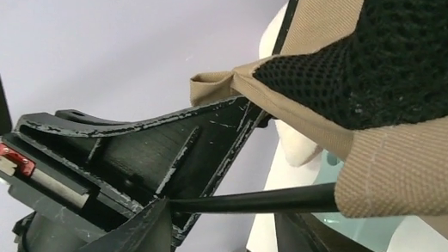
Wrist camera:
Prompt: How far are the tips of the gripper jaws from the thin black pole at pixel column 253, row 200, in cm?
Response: The thin black pole at pixel column 253, row 200 is 4.5 cm away.

